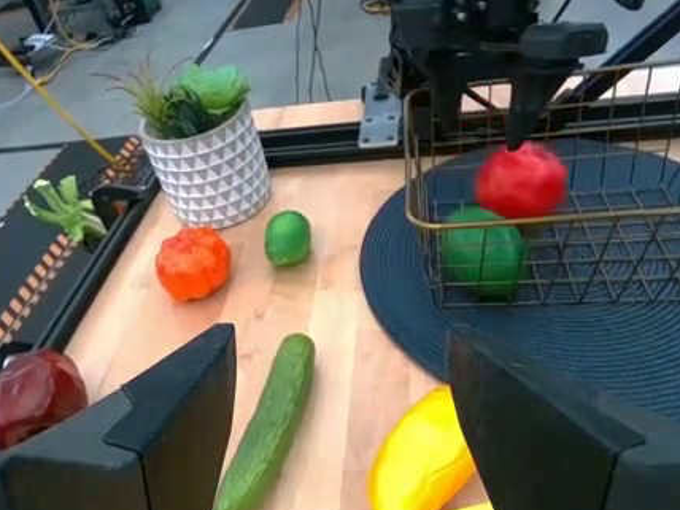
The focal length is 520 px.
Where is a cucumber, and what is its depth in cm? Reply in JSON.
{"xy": [255, 466], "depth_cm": 35.8}
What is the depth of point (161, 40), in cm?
414.8
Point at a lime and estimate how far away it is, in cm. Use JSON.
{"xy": [286, 231], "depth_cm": 52.7}
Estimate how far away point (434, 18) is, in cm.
37.7
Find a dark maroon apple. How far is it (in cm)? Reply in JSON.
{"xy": [37, 394], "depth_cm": 40.5}
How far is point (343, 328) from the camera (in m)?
0.477
